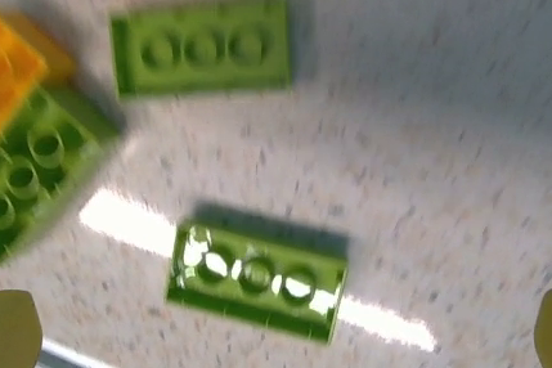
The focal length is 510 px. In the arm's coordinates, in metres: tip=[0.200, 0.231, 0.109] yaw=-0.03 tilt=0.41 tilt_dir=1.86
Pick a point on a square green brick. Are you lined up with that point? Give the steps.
Square green brick: at (52, 146)
Where the gripper would land: (319, 202)
Error right in the image ≈ -0.095 m
Error up in the image ≈ 0.023 m
Image right, in the arm's axes = (cos(yaw), sin(yaw)) = (cos(-0.03), sin(-0.03)) = (1.000, -0.030)
Image up, in the arm's axes = (-sin(yaw), cos(yaw)) = (0.030, 1.000)
Move = error right * image right + error up * image up = -0.095 * (1.000, -0.030) + 0.023 * (0.030, 1.000) = (-0.094, 0.026) m
New position = tip + move = (0.200, 0.231) + (-0.094, 0.026) = (0.106, 0.257) m
Length of the move = sqrt((-0.094)^2 + 0.026^2) = 0.098 m
Lined up (within 0.02 m)? 0.098 >= 0.02, so no
